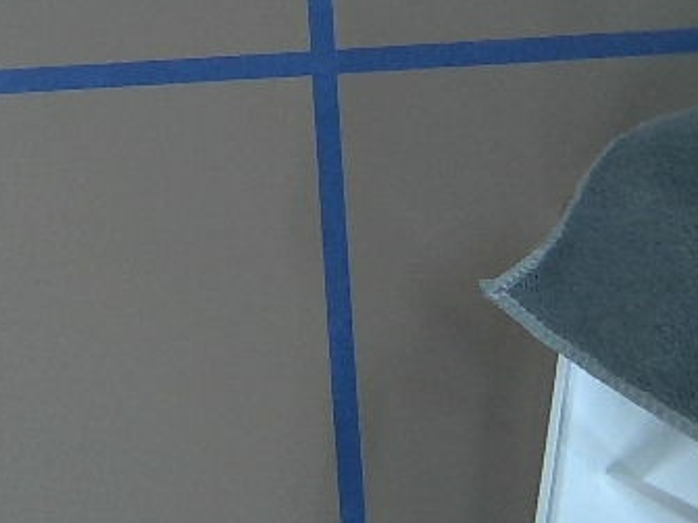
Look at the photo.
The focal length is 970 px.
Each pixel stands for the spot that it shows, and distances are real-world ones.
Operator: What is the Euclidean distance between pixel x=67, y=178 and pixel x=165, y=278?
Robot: 57 mm
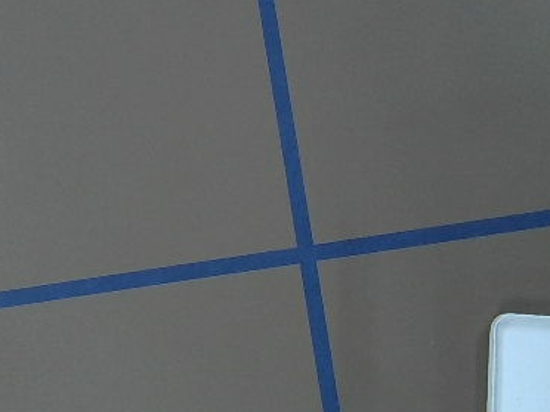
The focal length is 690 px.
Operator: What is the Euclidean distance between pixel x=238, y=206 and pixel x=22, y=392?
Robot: 172 mm
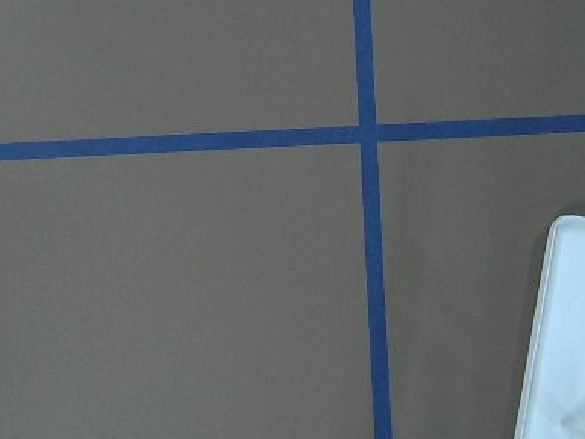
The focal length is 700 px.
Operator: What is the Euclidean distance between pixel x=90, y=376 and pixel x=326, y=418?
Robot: 139 mm
